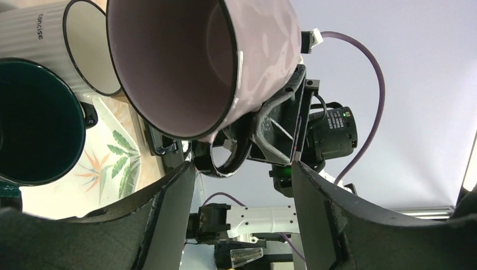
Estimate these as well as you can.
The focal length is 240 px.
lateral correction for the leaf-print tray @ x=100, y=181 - left
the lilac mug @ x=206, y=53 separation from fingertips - 9.1 cm
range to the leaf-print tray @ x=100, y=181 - 35.7 cm
